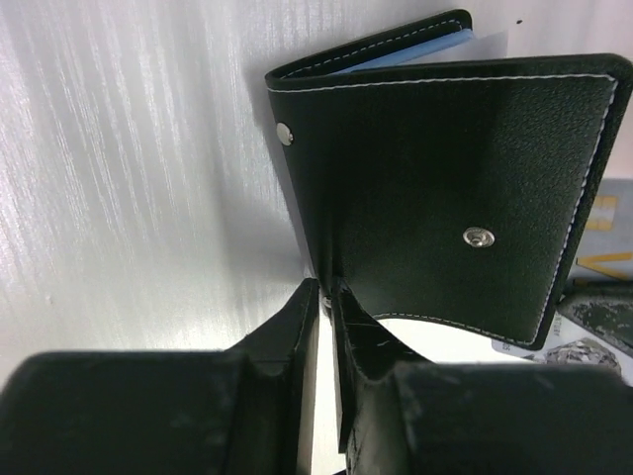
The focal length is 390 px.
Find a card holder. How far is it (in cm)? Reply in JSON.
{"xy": [411, 157], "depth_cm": 10.7}
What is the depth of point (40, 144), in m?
0.10
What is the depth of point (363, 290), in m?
0.15
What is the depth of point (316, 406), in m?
0.19
